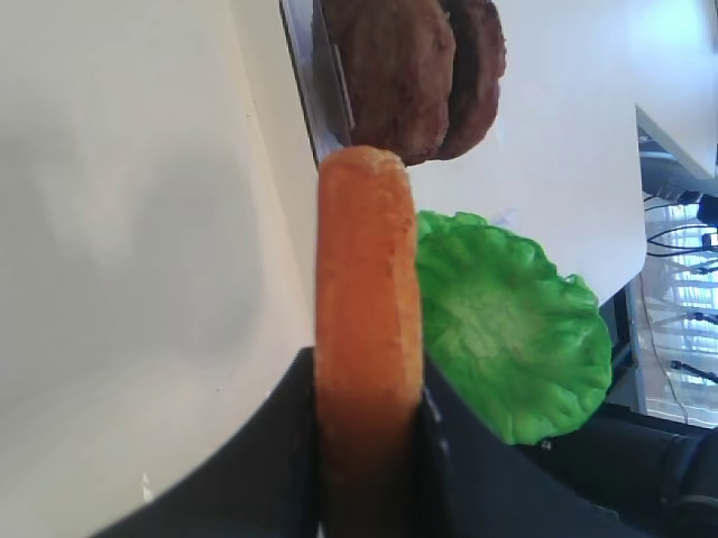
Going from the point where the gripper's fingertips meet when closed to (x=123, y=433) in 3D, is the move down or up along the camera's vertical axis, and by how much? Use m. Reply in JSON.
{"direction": "down", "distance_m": 0.048}

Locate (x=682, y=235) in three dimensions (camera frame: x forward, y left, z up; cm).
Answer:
(186.7, -108.5, 2.8)

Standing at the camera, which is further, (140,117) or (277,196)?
(277,196)

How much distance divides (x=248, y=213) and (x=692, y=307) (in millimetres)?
2336

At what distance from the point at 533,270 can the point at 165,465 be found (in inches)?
7.15

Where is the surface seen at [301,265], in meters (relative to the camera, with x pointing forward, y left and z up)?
(0.277, 0.030, -0.011)

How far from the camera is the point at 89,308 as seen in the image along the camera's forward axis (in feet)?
0.699

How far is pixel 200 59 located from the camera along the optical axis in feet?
0.789

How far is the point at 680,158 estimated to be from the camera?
0.899 m

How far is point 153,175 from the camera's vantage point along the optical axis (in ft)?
0.749

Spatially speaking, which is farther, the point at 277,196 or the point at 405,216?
the point at 277,196

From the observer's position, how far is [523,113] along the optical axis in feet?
1.415

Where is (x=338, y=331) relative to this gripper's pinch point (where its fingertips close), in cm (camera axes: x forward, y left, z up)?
(-3.4, 0.5, 1.4)

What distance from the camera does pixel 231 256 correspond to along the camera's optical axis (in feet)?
0.833

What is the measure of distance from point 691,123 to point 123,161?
902 millimetres

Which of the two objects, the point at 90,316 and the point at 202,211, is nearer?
the point at 90,316

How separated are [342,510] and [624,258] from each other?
0.558 metres

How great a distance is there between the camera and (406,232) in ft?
0.304

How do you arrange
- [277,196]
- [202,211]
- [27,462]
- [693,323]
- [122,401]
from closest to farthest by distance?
1. [27,462]
2. [122,401]
3. [202,211]
4. [277,196]
5. [693,323]

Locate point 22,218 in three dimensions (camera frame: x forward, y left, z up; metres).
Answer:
(0.197, 0.120, 0.009)

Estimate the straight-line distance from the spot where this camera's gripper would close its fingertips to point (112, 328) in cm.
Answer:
13.9

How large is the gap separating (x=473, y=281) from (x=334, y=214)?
19.1 cm

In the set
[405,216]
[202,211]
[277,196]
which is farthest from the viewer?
[277,196]

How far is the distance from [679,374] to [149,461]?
252.2cm

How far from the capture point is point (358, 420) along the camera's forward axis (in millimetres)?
87

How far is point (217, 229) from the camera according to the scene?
0.249 metres

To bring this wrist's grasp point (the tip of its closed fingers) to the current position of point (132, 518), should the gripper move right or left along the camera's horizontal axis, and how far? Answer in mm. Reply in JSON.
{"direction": "left", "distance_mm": 26}
